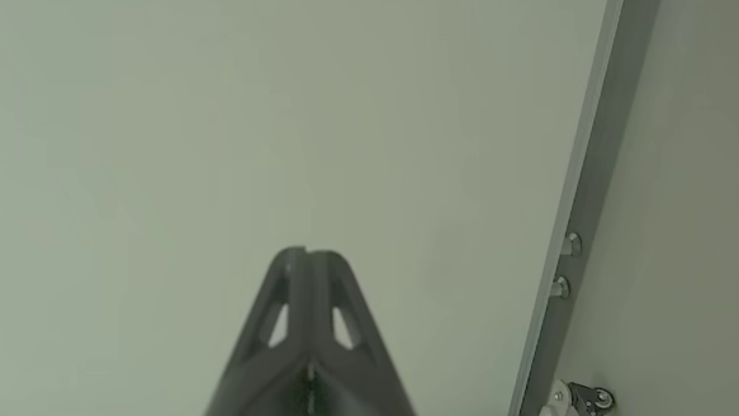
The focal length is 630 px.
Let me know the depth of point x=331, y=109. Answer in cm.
About 77.9 cm

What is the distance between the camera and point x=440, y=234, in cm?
About 91.0 cm

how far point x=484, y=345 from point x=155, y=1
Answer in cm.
About 72.5 cm

